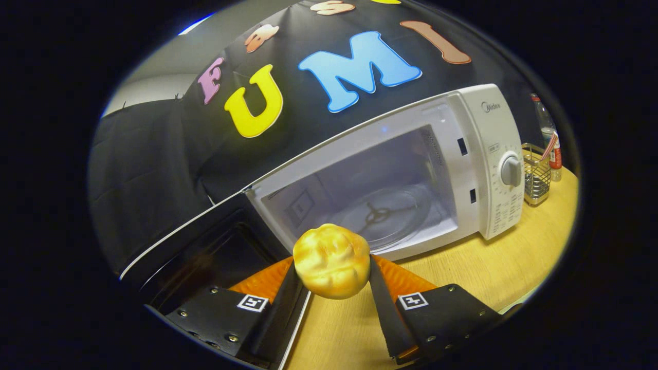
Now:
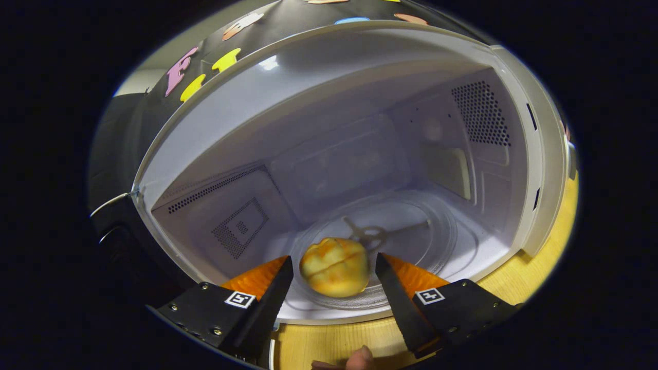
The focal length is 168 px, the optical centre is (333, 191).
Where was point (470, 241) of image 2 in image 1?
[437, 219]
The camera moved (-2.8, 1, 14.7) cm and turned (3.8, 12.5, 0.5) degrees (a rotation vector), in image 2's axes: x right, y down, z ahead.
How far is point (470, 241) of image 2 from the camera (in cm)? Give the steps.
Match in image 1: (437, 219)
Lens distortion: too large to triangulate
Depth by eye ≈ 12.3 cm
